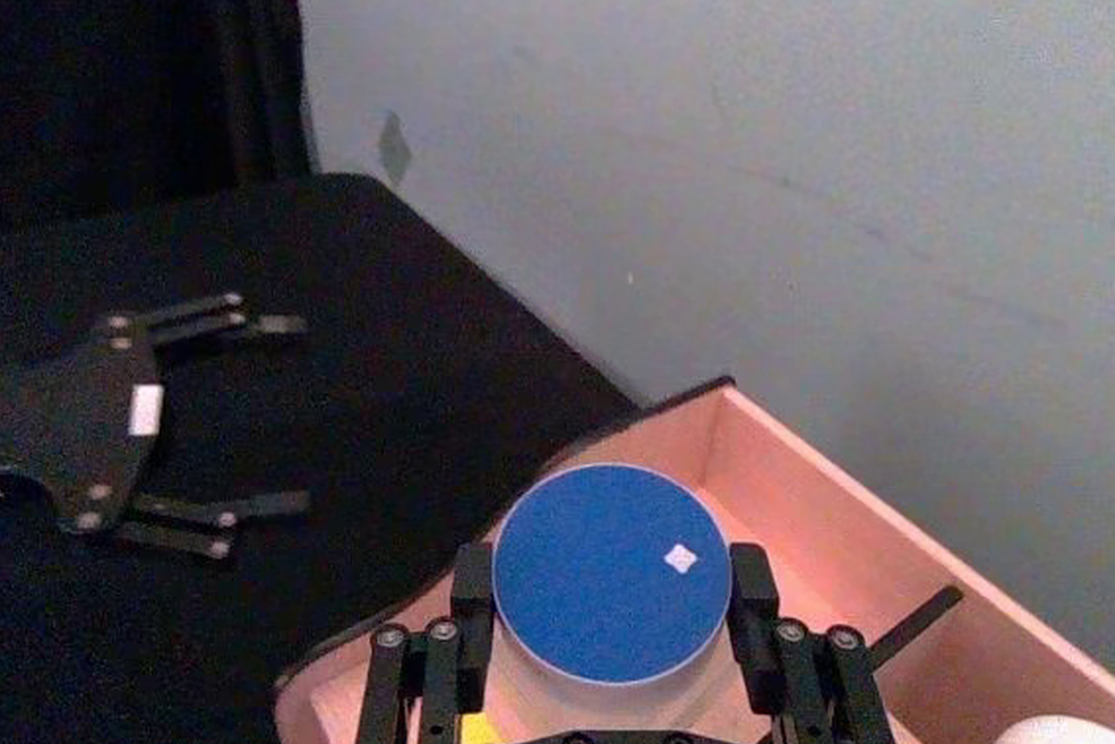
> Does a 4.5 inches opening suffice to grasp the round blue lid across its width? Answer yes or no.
yes
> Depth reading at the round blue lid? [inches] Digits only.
6.0
